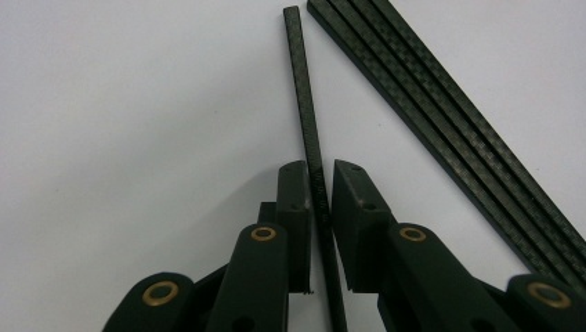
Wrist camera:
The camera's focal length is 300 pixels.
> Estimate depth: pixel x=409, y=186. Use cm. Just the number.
11.5
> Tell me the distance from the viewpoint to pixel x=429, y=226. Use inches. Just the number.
4.5
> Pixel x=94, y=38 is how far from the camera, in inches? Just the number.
4.6
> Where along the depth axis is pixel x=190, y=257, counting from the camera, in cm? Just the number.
11.2
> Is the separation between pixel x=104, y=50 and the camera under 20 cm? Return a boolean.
True
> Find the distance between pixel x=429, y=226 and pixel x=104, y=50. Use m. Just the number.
0.144
